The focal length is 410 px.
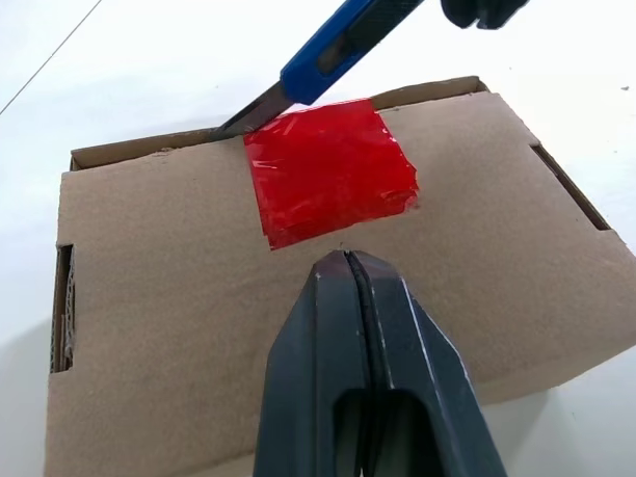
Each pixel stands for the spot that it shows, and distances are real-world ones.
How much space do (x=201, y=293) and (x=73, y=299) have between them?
0.032 meters

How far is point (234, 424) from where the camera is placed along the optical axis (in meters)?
0.084

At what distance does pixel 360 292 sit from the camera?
76mm

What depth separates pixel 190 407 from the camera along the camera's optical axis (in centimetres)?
8.6

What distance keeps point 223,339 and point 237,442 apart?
0.022 metres

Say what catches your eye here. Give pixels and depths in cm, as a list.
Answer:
- red tape [329, 171]: 12.2 cm

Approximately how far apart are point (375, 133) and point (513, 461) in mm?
112

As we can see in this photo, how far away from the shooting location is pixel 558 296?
0.324 feet

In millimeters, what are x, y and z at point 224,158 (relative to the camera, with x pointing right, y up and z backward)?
(-29, 25, -127)

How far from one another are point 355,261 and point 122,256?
0.061 meters

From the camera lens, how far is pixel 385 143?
0.422 feet

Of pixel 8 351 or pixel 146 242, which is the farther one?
pixel 8 351

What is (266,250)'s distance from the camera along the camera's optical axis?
0.108 metres

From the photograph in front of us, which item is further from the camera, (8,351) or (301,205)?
(8,351)

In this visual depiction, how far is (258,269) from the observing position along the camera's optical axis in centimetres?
10.5

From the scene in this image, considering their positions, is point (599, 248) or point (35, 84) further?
point (35, 84)

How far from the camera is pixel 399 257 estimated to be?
0.348 feet

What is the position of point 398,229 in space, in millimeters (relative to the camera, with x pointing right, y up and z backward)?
(22, 2, -111)
